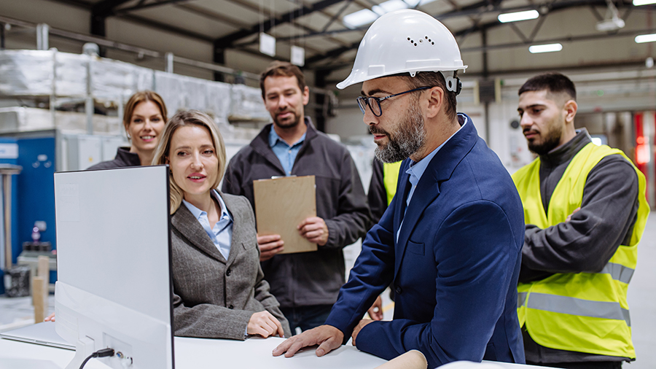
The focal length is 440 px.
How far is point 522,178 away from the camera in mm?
2068

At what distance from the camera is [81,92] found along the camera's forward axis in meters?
5.60

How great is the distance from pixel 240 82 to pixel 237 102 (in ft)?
4.40

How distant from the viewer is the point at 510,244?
108 cm

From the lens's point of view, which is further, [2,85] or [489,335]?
[2,85]

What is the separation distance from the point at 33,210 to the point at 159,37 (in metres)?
6.26

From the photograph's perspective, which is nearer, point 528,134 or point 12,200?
point 528,134

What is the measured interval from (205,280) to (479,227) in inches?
36.5

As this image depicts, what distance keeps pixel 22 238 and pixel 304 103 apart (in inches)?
190

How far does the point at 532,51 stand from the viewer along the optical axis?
11.2m

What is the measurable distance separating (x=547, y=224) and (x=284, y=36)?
1157cm

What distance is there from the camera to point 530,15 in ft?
28.5

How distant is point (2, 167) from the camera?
5055 millimetres

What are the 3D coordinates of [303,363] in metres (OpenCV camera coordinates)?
(-0.07, 0.49, 1.22)

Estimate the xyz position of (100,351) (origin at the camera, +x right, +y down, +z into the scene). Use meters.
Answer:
(-0.48, 0.35, 0.93)

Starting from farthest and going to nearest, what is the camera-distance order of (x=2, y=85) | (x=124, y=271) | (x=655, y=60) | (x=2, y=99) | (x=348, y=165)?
1. (x=655, y=60)
2. (x=2, y=99)
3. (x=2, y=85)
4. (x=348, y=165)
5. (x=124, y=271)

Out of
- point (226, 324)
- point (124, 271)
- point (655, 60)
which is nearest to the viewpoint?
point (124, 271)

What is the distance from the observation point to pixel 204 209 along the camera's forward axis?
5.57 feet

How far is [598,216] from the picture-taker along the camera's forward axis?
5.32 ft

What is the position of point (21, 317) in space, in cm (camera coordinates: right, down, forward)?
(-284, 123, 411)

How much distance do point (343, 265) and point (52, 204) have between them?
14.8ft

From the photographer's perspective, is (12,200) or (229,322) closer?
(229,322)

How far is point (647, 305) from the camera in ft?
16.4
